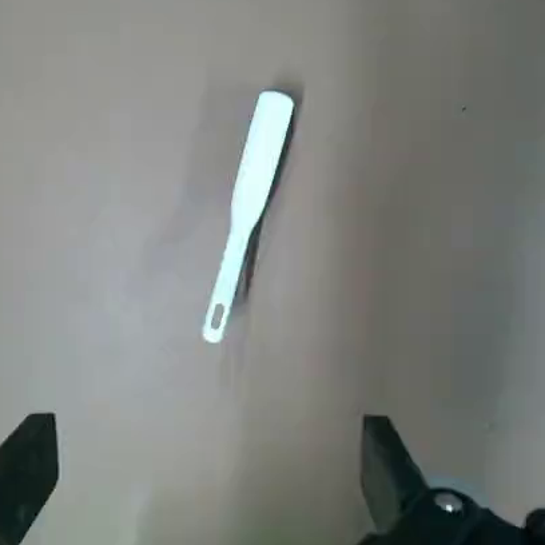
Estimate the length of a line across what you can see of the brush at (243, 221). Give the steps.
Physical size ≈ 27.9 cm
Edges: (211, 342), (279, 91)
Apparent size = √((279 - 211)² + (342 - 91)²) = 260 px
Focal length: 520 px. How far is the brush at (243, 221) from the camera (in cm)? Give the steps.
Distance from the camera = focal length × physical size / apparent size = 520 × 27.9 / 260 = 55.8 cm
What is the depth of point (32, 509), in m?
0.125
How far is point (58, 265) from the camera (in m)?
0.631
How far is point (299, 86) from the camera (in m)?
0.591
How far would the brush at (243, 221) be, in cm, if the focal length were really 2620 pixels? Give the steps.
Distance from the camera = focal length × physical size / apparent size = 2620 × 27.9 / 260 = 281.1 cm
